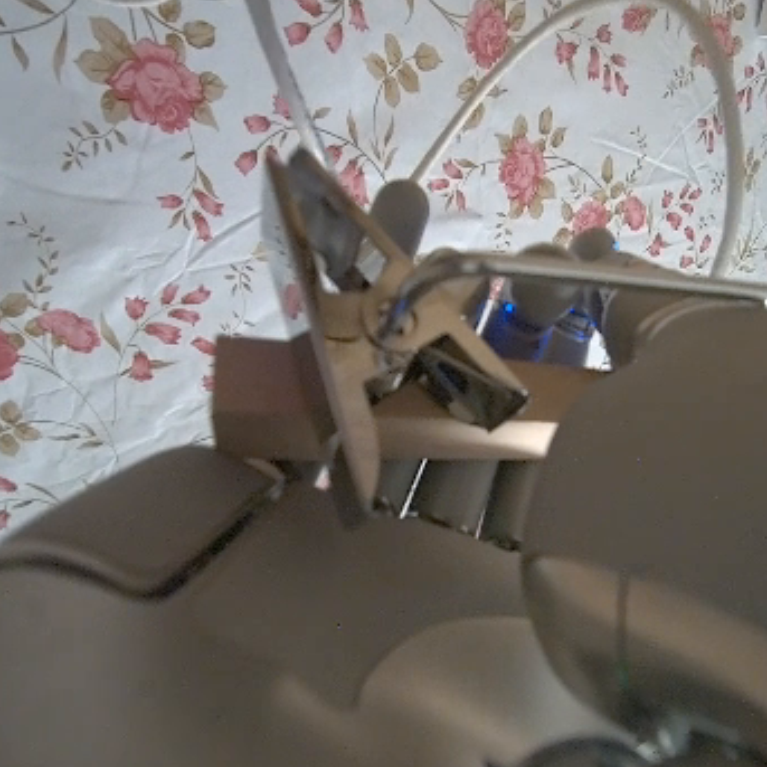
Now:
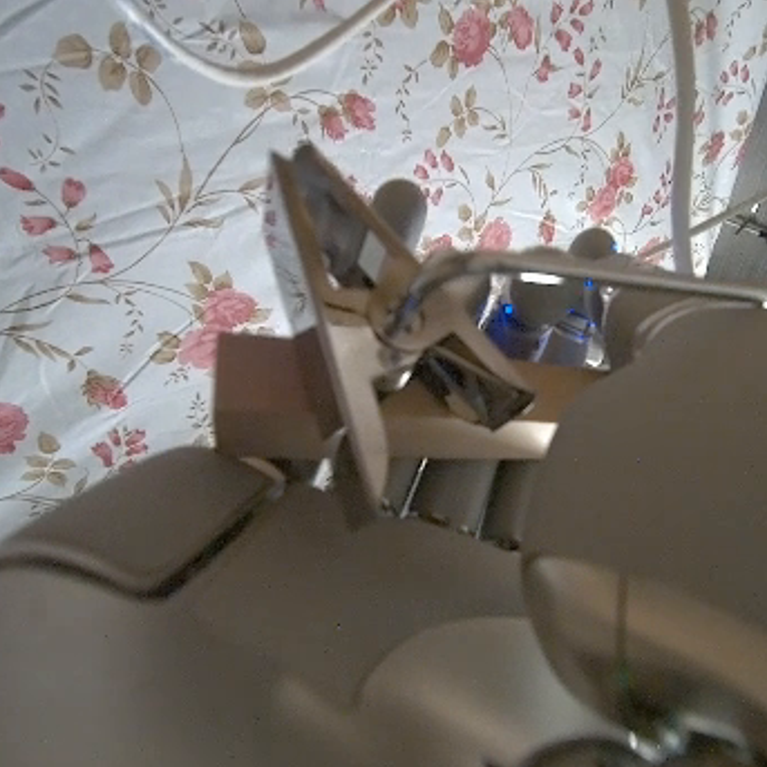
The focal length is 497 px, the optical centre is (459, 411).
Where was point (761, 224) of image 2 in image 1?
out of view
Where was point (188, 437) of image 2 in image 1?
hidden
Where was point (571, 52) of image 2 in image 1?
[682, 230]
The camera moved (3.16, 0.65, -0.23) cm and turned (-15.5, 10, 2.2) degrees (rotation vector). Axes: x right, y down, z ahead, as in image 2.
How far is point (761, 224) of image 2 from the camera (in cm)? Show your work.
Match in image 1: out of view, so can't triangulate
Depth by eye ≈ 182.1 cm
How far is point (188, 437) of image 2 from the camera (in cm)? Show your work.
Match in image 1: hidden, so can't triangulate
Depth by eye ≈ 60.7 cm
